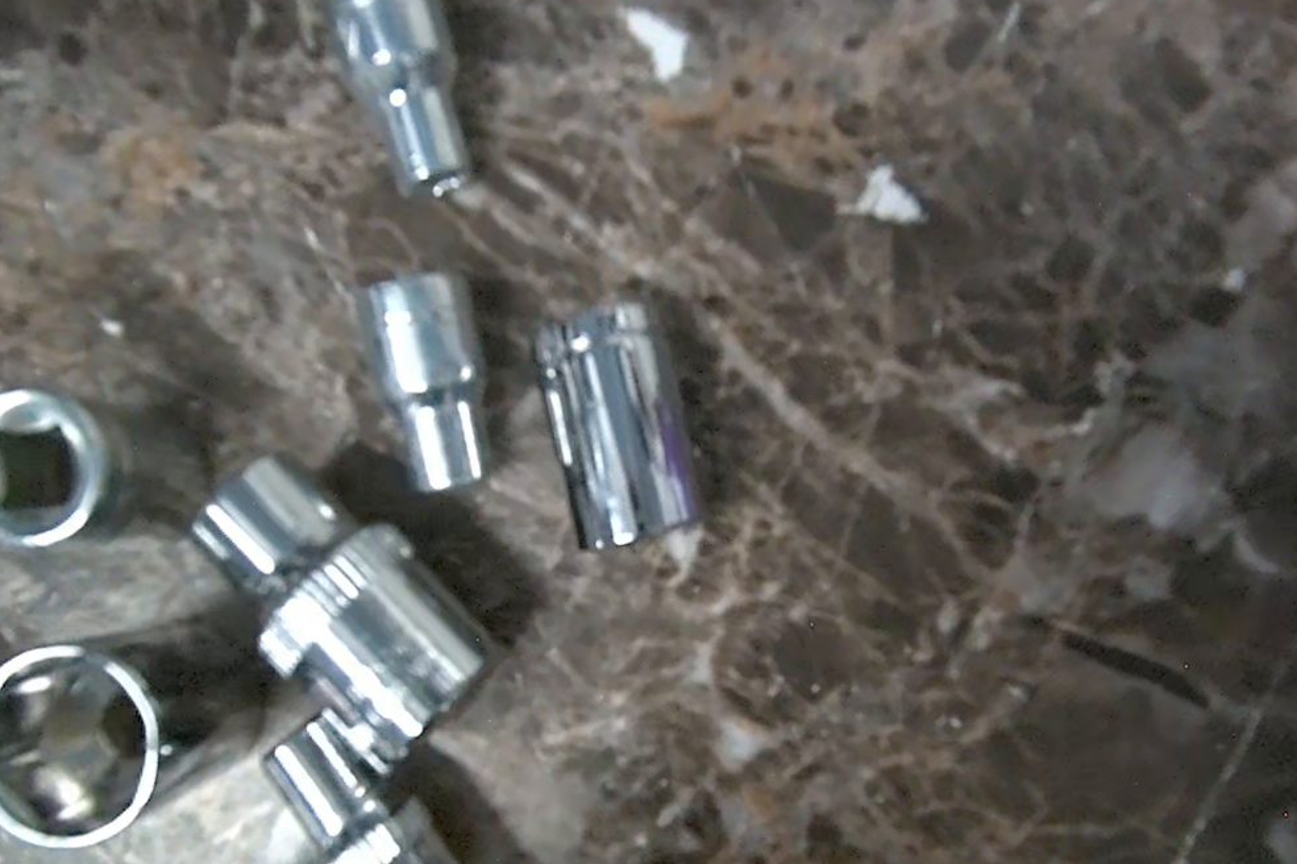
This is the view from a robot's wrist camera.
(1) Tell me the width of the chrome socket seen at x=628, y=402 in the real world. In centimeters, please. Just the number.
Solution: 1.2
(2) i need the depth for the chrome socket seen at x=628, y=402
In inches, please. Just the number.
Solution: 3.3
